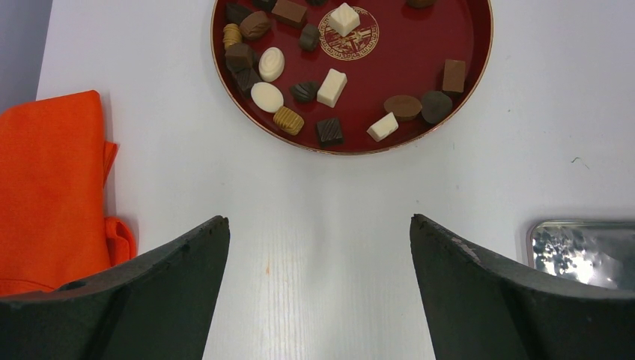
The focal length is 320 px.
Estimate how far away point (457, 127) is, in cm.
34.2
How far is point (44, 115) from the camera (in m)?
0.352
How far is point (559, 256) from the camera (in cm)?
30.7
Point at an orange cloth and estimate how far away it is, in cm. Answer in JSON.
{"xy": [62, 244], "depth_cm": 32.1}
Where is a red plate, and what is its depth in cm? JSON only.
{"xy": [391, 61], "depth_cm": 35.8}
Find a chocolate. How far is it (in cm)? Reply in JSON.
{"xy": [435, 100], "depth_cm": 32.7}
